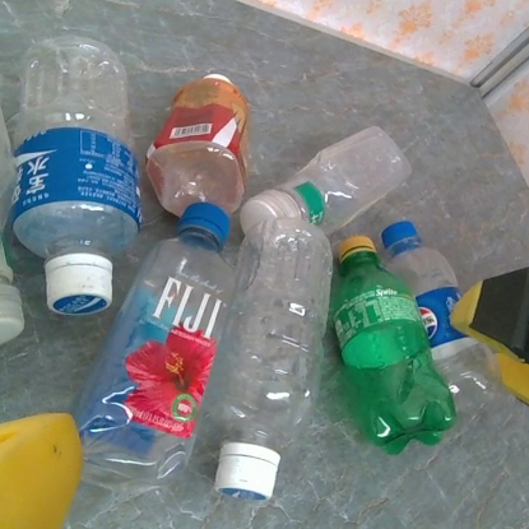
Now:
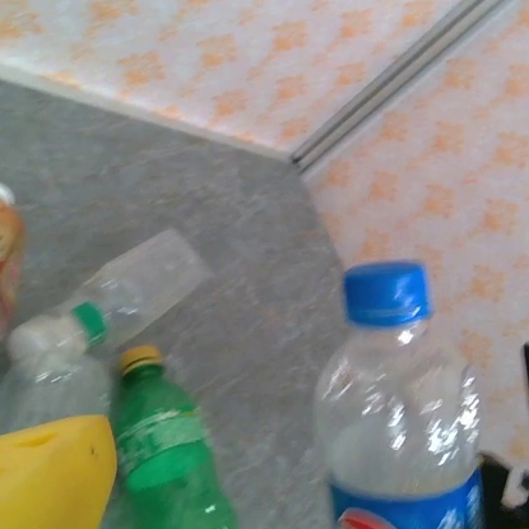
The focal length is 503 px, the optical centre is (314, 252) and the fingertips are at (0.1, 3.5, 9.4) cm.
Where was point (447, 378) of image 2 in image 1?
out of view
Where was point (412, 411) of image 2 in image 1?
out of view
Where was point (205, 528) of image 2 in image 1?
[423, 397]
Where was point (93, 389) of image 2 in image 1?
[322, 255]
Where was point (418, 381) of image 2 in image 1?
out of view
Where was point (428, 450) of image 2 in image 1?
out of view
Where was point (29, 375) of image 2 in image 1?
[266, 237]
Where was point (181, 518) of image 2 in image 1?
[398, 385]
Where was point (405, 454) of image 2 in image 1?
out of view
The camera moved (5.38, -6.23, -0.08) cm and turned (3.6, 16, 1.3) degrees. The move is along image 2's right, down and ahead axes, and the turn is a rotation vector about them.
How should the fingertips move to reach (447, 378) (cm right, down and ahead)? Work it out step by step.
In image 1: out of view, so can't triangulate
Depth ~ 16.8 cm
Right of the camera = (x - centre x) * depth / focal length = (447 - 314) * 16.8 / 503 = 4.4 cm
Down from the camera = (y - centre y) * depth / focal length = (378 - 252) * 16.8 / 503 = 4.2 cm
From the fingertips = (right, down, depth) - fingertips = (4.4, 4.2, 16.8) - (0.1, 3.5, 9.4) = (4.3, 0.7, 7.4) cm
Would the fingertips close on that exact spot? no
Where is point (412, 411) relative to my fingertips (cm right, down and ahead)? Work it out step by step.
In image 1: out of view, so can't triangulate
Depth ~ 16.4 cm
Right of the camera = (x - centre x) * depth / focal length = (412 - 314) * 16.4 / 503 = 3.2 cm
Down from the camera = (y - centre y) * depth / focal length = (411 - 252) * 16.4 / 503 = 5.2 cm
From the fingertips = (right, down, depth) - fingertips = (3.2, 5.2, 16.4) - (0.1, 3.5, 9.4) = (3.1, 1.7, 7.0) cm
Would the fingertips close on that exact spot? no
